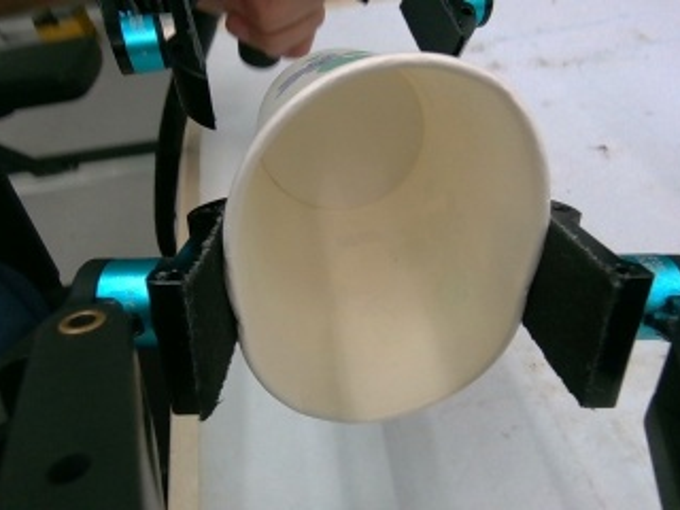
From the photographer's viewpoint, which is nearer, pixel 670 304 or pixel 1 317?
pixel 670 304

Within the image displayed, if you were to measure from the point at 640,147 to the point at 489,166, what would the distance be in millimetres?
253

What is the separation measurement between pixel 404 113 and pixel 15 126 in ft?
6.414

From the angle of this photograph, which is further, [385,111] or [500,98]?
[385,111]

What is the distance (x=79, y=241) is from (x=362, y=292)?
4.318ft

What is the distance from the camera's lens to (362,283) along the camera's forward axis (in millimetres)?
125

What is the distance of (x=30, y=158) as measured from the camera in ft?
4.563

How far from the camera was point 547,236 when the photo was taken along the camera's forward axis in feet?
0.308

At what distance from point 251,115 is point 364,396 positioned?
0.980 feet

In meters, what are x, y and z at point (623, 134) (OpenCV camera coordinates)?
(0.187, -0.079, 0.302)

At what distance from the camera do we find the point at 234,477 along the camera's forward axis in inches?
7.05

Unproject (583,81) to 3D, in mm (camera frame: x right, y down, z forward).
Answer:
(186, -132, 350)

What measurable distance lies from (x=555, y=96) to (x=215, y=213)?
0.326 metres

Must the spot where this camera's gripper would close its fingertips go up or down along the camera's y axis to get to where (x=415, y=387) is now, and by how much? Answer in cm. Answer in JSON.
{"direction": "down", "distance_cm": 2.3}

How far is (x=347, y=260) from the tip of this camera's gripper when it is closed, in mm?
22

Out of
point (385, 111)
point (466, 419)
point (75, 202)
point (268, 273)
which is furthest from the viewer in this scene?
point (75, 202)

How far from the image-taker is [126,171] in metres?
1.416

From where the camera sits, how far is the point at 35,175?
1.429 m

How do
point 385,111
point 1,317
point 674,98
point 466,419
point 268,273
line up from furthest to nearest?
point 674,98 > point 1,317 > point 466,419 > point 385,111 > point 268,273

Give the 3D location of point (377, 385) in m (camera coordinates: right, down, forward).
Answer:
(0.008, 0.029, 0.103)

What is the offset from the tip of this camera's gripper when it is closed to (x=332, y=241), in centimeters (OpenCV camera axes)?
(-1.1, -1.1, 2.7)

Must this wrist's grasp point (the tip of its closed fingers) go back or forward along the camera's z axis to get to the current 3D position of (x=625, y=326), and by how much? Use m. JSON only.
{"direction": "back", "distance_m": 0.035}

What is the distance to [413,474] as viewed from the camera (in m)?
0.174

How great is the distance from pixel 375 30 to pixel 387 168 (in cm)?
34.8

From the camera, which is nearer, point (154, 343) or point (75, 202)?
point (154, 343)

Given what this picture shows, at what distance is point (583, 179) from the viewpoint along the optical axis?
10.86 inches

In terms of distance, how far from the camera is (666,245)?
237 mm
